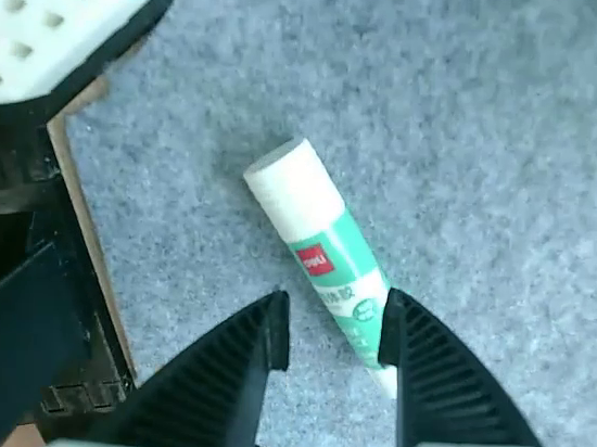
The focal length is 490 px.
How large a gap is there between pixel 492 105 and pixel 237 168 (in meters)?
0.073

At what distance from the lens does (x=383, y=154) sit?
0.137m

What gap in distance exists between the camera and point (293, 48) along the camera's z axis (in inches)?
5.04

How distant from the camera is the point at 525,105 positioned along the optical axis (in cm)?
13.0

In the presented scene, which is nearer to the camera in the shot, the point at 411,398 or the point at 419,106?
the point at 411,398

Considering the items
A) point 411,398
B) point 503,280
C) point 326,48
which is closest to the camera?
point 411,398

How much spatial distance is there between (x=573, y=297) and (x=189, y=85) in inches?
5.22

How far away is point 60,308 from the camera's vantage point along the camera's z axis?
5.96 inches

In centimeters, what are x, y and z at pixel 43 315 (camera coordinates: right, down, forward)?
(-7.2, 2.6, 14.4)

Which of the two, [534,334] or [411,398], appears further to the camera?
[534,334]

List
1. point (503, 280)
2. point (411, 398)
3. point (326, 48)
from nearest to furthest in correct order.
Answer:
point (411, 398)
point (326, 48)
point (503, 280)

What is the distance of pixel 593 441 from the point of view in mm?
174

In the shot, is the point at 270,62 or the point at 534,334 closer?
the point at 270,62

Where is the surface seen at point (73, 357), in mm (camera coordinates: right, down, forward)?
(-71, 42, 160)

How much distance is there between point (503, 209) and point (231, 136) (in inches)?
3.22

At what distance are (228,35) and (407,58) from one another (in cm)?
4.7

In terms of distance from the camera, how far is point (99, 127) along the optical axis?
139 millimetres

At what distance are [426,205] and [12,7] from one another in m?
0.117

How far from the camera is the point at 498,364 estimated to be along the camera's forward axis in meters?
0.163

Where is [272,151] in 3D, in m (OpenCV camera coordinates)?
(-0.007, -0.020, 0.137)

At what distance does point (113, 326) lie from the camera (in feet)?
0.543

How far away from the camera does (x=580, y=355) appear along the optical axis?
16.0 cm
